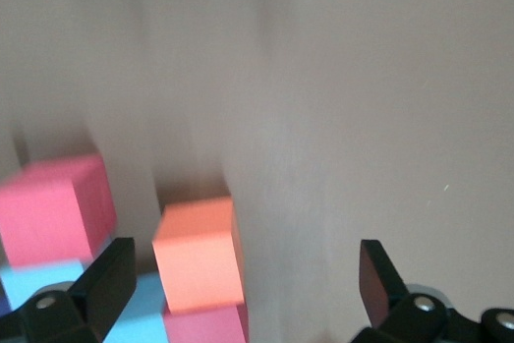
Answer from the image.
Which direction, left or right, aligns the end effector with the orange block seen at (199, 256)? left
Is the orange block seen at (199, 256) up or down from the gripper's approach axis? down
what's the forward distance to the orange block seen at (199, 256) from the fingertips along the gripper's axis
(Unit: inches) 4.2 inches
